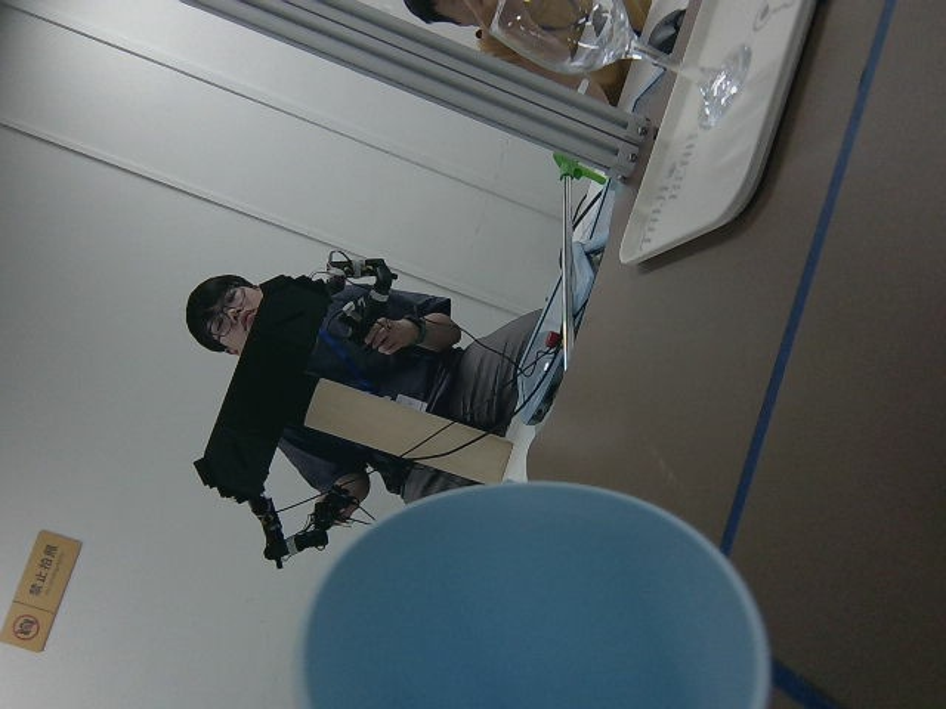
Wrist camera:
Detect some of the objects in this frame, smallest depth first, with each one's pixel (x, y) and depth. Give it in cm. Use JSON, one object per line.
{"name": "clear wine glass", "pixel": [557, 36], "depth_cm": 52.0}
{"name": "white plastic tray", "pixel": [696, 180], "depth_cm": 54.7}
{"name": "aluminum profile beam", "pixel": [516, 101], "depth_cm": 72.2}

